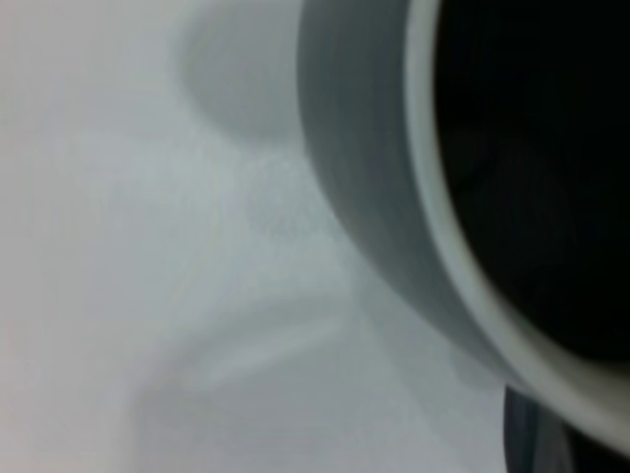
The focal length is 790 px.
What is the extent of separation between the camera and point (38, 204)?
173mm

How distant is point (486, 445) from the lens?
19.5 cm

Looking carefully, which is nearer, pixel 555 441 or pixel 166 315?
pixel 555 441

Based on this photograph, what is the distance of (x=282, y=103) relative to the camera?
0.18m

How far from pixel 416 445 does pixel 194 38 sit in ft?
0.36

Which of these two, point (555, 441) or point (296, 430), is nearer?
point (555, 441)

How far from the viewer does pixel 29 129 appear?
0.17 metres

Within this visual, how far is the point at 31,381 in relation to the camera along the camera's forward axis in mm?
178

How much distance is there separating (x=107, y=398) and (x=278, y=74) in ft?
0.27

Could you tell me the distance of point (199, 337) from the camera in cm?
18.2

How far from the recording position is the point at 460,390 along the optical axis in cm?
19.2

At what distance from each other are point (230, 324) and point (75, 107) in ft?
0.19

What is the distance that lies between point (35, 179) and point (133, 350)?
43 mm

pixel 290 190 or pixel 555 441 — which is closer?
pixel 555 441

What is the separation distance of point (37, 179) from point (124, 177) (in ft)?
0.06

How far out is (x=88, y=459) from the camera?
18.2cm

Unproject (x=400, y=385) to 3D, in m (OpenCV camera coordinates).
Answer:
(0.021, 0.036, 0.190)

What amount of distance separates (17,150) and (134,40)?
0.03m

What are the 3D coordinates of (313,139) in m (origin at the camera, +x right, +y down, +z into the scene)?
(0.000, -0.021, 0.174)

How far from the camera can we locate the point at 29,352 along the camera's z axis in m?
0.18

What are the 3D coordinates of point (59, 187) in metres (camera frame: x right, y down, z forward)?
(-0.056, -0.011, 0.173)
